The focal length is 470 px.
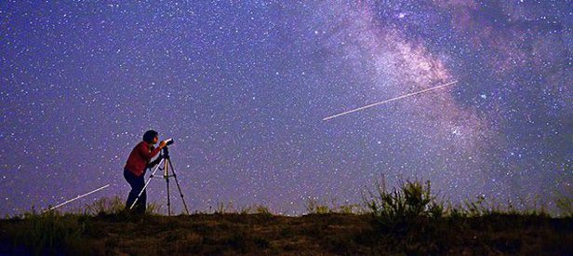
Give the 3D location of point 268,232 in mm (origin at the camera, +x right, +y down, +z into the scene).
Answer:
(-338, 1939, 8711)

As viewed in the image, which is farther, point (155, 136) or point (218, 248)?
point (155, 136)

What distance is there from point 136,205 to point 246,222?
264 cm

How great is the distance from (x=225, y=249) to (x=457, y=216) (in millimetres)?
3981

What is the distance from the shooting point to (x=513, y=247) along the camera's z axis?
6.52 metres

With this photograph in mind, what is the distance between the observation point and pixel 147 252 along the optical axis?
7.41m

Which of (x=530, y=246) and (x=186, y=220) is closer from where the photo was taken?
(x=530, y=246)

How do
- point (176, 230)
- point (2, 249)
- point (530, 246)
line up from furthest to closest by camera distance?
point (176, 230) > point (2, 249) > point (530, 246)

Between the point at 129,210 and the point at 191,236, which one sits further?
the point at 129,210

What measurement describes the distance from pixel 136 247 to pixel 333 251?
3.28 metres

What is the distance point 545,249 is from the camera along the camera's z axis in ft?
19.5

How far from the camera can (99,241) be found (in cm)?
805

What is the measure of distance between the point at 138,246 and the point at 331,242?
324 centimetres

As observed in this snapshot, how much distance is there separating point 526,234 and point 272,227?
4491 millimetres

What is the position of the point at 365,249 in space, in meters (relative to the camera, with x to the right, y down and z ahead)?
(1.19, 1.85, 7.10)

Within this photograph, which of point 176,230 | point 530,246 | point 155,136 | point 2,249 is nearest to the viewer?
point 530,246

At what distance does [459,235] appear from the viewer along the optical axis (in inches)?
281

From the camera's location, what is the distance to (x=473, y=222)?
7926 millimetres

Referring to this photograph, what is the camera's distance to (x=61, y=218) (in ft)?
29.9

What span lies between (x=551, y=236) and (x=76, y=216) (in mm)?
8682

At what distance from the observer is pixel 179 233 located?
8.64 metres

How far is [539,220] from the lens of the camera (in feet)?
24.8

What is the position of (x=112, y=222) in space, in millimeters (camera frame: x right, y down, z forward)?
(-3659, 1971, 9820)
